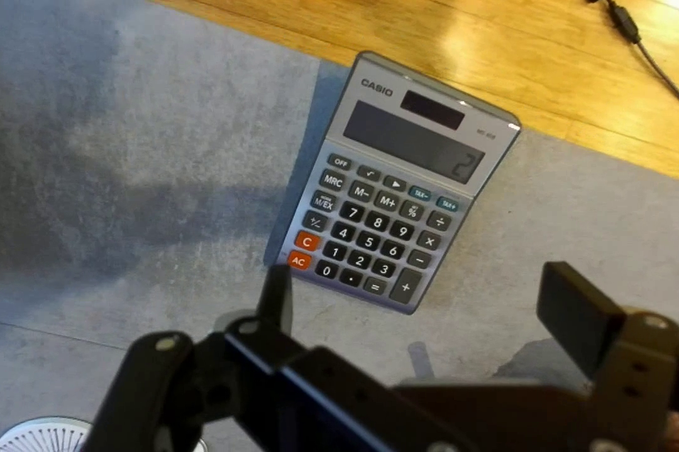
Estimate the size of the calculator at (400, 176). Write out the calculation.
Real span ≈ 14.4 cm
Edge pixels: (349, 294), (442, 84)
Span in pixels = √((442 − 349)² + (294 − 84)²) = 230 px
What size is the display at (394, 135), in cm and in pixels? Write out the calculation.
Real span ≈ 8.2 cm
Edge pixels: (350, 117), (474, 169)
Span in pixels = √((474 − 350)² + (169 − 117)²) = 134 px
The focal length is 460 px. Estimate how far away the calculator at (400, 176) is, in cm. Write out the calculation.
Distance from the camera = focal length × real span ÷ span in pixels = 460 × 14.4 ÷ 230 = 28.8 cm
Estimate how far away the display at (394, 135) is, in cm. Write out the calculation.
Distance from the camera = focal length × real span ÷ span in pixels = 460 × 8.2 ÷ 134 = 28.1 cm
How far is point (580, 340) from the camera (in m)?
0.14
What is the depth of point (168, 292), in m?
0.31
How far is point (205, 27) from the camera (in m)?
0.26
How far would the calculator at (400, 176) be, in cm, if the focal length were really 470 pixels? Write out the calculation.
Distance from the camera = focal length × real span ÷ span in pixels = 470 × 14.4 ÷ 230 = 29.4 cm
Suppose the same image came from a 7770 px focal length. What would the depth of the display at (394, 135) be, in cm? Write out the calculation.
Distance from the camera = focal length × real span ÷ span in pixels = 7770 × 8.2 ÷ 134 = 475.5 cm
